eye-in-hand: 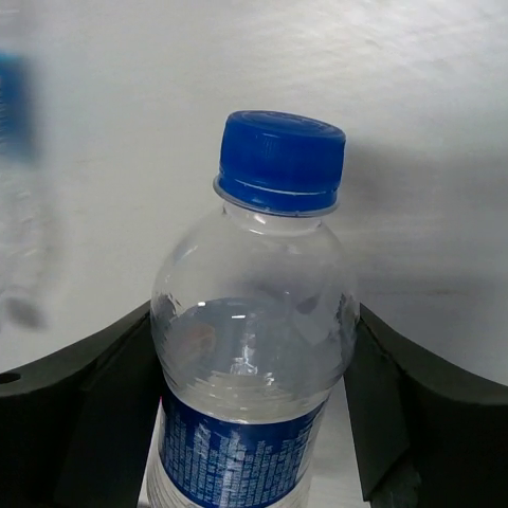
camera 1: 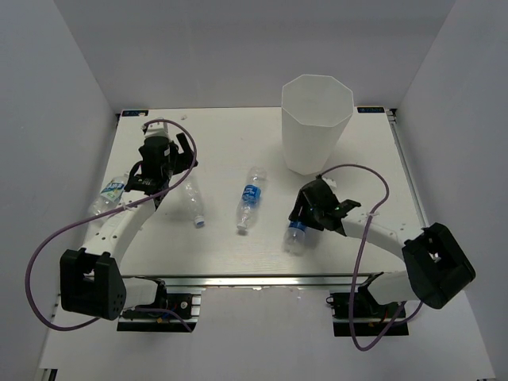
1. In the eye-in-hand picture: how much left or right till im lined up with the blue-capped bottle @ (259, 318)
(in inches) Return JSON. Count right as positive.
{"right_in": 0.1}
